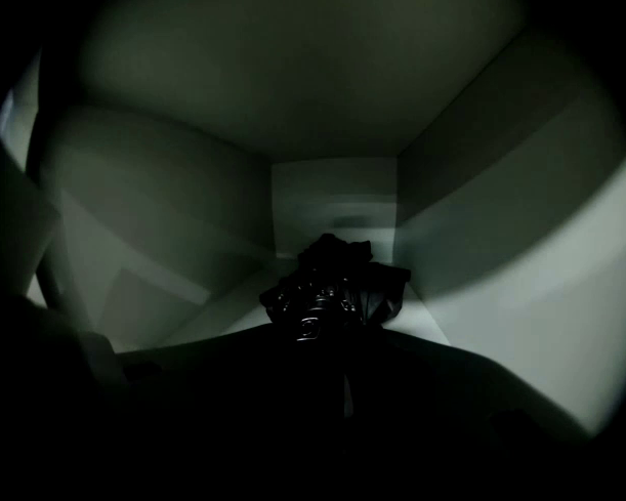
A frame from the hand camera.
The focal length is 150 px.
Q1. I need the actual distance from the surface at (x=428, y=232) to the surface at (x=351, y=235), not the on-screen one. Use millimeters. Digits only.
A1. 162

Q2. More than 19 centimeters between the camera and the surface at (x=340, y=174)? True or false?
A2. true

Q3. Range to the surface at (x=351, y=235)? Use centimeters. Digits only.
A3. 32.8

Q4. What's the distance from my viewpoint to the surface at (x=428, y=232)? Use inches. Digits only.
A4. 7.3

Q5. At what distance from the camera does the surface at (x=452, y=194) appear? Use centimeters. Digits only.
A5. 12.7

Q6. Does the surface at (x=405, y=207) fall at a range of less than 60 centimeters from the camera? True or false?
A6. true

